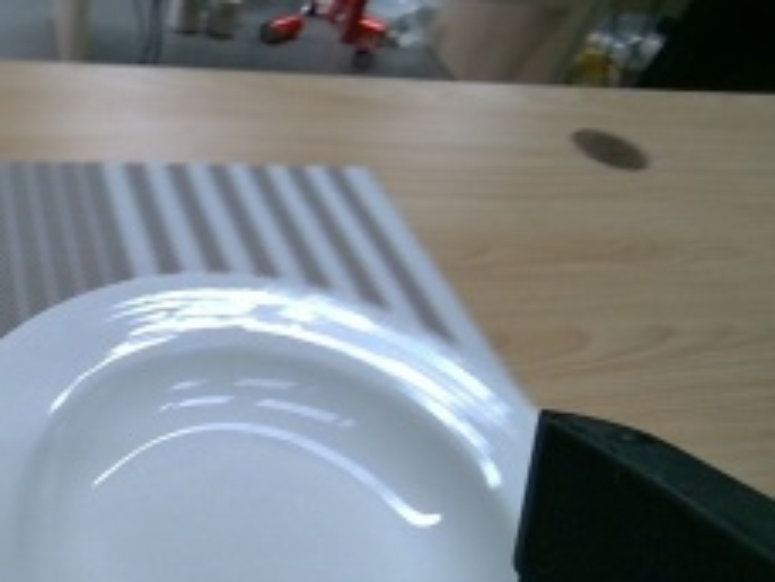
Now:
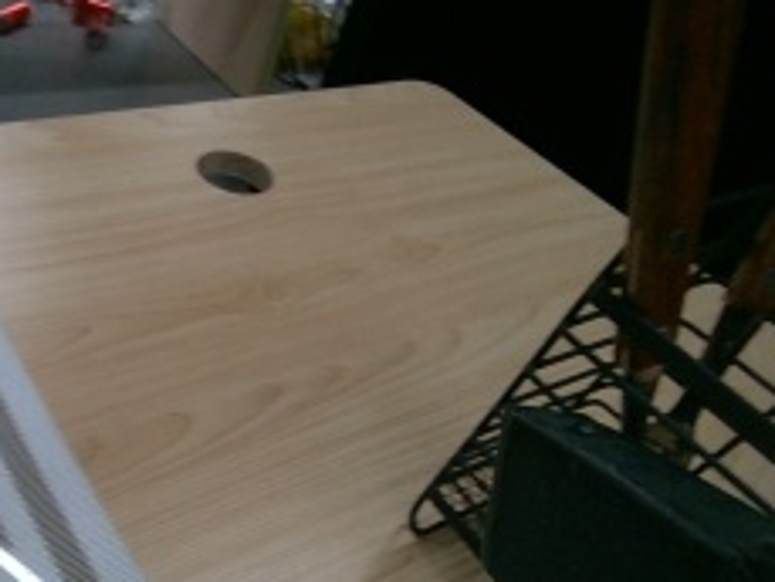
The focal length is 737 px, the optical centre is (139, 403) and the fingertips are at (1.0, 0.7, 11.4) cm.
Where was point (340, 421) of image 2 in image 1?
[735, 369]
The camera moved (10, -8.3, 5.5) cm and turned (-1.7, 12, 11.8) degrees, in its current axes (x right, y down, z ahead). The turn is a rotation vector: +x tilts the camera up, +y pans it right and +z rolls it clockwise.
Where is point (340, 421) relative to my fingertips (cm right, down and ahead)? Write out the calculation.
Match in image 1: (735, 369)
Lens distortion: small
With the camera's turn undone = (735, 369) rotated by (1.7, -12, -11.8) degrees = (498, 261)
Shift in y = 261 - 421 = -160 px
Pixels from centre = 261 - 403 = -142 px
Depth = (focal length · move down - pixels from centre · move ahead) / shift = (737 · (-8.3) - (-142) · 5.5) / (-160) = (-6117.1 - (-781)) / (-160) = -5336.1 / (-160) = 33.4 cm
Right of the camera = (x - centre x) · depth / focal length = (340 - 139) · 33.4 / 737 = 9.1 cm
Down from the camera = (y - centre y) · depth / focal length = (421 - 403) · 33.4 / 737 = 0.8 cm
Offset = (right, down, depth) - fingertips = (9.1, 0.8, 33.4) - (1.0, 0.7, 11.4) = (8.1, 0.1, 22.0) cm
Between the fingers? no
